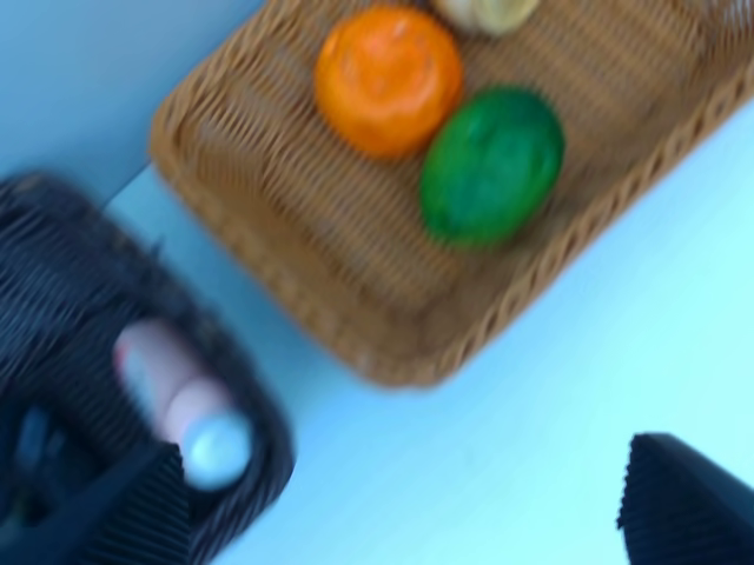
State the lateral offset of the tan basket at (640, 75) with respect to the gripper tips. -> right 13.0cm
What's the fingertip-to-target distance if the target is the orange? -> 24.4cm
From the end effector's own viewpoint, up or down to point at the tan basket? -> up
